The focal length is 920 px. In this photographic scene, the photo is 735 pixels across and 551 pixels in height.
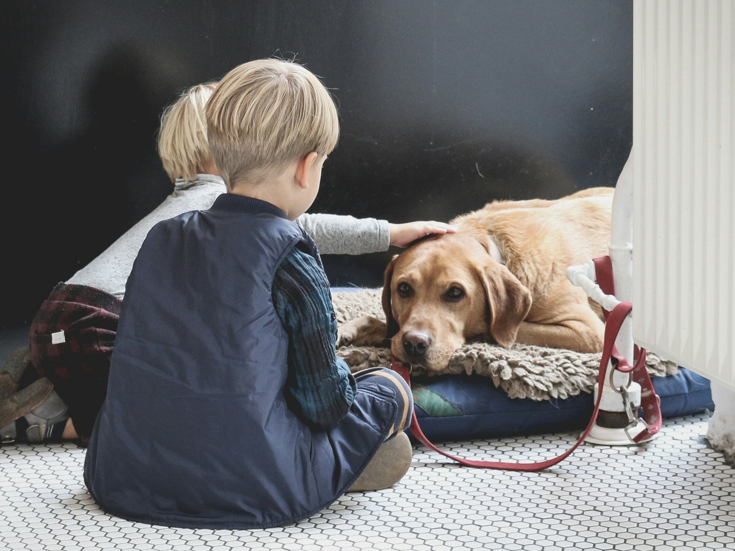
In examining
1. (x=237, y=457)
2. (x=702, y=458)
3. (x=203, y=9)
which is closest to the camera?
(x=237, y=457)

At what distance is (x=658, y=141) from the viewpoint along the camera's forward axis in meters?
2.07

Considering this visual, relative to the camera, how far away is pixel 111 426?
1747 mm

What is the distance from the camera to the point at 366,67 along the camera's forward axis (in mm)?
3500

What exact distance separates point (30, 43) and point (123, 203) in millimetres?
619

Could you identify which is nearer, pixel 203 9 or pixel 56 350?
pixel 56 350

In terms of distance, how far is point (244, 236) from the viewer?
170cm

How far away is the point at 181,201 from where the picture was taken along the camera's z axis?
253 centimetres

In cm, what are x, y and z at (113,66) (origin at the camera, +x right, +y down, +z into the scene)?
(-89, -73, 320)

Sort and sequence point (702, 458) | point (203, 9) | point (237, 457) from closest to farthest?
point (237, 457)
point (702, 458)
point (203, 9)

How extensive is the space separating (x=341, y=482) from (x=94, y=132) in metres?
1.88

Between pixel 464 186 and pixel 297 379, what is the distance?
2054mm

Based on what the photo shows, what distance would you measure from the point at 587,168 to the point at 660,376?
1.49m

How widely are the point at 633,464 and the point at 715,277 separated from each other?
55cm

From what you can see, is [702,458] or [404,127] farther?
[404,127]

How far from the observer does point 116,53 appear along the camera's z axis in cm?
319

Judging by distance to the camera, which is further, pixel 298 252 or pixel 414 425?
pixel 414 425

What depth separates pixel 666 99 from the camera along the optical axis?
6.63 feet

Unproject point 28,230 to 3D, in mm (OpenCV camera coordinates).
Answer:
(-1175, -158, 3170)

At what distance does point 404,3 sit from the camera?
349 centimetres

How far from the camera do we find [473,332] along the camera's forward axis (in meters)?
2.62

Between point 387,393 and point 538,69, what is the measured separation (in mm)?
2134

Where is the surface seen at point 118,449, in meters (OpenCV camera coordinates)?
(-0.47, 0.33, 1.73)
